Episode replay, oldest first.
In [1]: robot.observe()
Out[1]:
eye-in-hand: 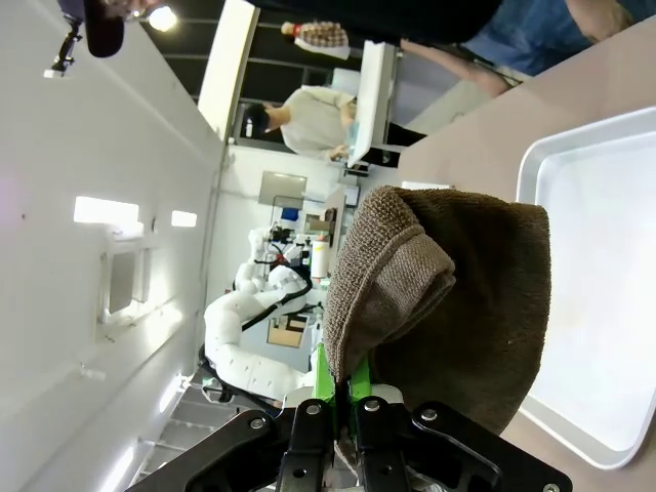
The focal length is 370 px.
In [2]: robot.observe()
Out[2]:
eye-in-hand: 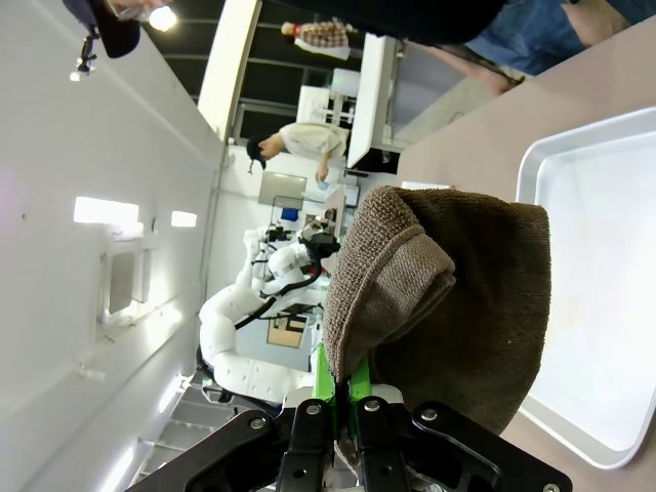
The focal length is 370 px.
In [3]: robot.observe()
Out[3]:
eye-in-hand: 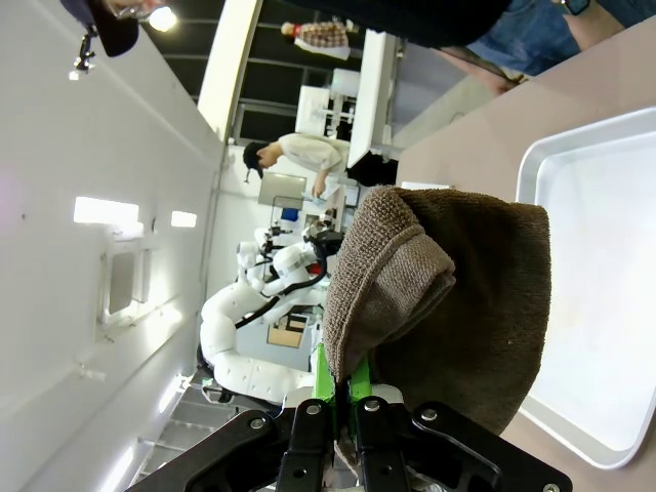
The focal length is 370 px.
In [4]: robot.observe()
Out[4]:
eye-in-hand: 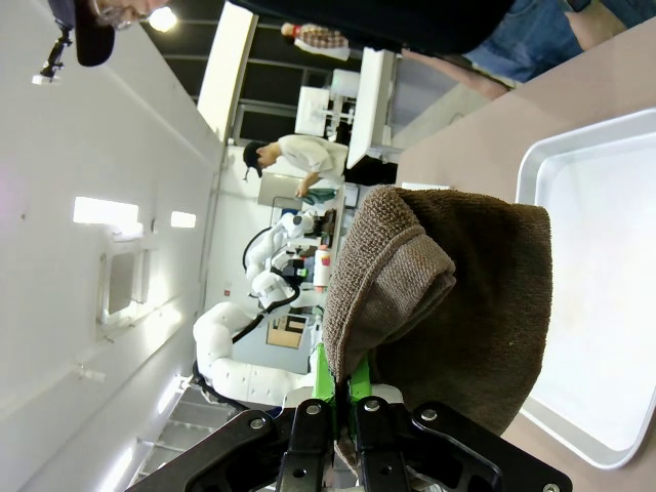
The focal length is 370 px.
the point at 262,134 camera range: 6.23 m
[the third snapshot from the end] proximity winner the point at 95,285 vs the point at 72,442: the point at 72,442
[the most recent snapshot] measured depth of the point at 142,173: 3.07 m
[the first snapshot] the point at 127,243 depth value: 2.93 m
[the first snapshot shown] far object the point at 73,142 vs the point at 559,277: the point at 73,142
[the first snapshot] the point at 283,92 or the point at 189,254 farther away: the point at 283,92
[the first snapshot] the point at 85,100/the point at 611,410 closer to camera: the point at 611,410
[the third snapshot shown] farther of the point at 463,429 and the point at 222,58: the point at 222,58
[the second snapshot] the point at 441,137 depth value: 0.88 m
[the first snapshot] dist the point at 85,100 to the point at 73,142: 0.29 m
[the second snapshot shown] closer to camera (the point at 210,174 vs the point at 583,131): the point at 583,131
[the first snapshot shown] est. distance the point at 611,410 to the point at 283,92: 6.78 m
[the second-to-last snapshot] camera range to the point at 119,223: 2.73 m
